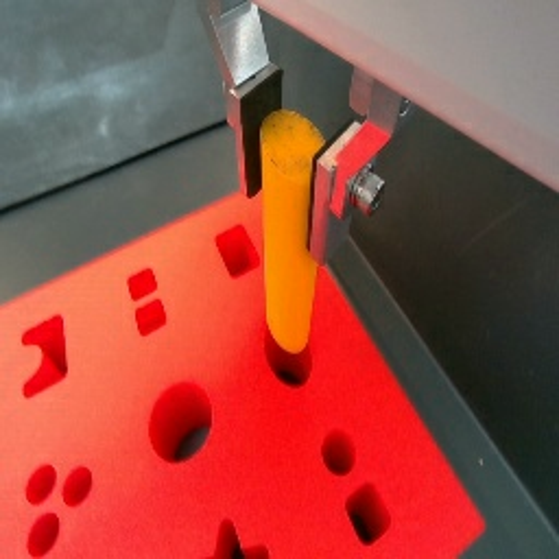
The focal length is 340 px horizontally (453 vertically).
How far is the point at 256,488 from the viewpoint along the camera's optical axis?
17.2 centimetres

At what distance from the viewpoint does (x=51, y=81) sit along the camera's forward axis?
37.0cm

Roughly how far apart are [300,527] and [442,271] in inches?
6.47

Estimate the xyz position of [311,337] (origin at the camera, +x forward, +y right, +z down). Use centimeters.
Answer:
(21.4, 2.4, 2.7)

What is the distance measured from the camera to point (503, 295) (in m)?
0.209

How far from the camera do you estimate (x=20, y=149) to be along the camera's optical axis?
0.361 meters

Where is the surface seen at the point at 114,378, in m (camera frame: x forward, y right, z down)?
(0.205, -0.096, 0.045)

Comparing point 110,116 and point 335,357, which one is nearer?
point 335,357

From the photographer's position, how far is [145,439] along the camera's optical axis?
0.186m

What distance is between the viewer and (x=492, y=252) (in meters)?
0.212

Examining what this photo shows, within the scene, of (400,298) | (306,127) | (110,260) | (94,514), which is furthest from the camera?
(400,298)

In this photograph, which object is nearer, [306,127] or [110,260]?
[306,127]

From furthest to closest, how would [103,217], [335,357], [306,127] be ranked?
1. [103,217]
2. [335,357]
3. [306,127]

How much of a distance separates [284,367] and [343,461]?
0.065 m

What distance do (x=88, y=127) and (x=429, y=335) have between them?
38.2cm

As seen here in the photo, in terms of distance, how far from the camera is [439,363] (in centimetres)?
25.3

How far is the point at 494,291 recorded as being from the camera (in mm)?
213

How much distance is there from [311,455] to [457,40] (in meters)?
0.156

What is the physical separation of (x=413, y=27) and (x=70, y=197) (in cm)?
39.4

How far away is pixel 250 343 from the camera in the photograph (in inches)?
8.39

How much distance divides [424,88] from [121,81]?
1.326ft

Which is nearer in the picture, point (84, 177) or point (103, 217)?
point (103, 217)

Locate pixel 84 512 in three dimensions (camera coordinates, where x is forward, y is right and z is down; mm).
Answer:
(169, -95, 88)
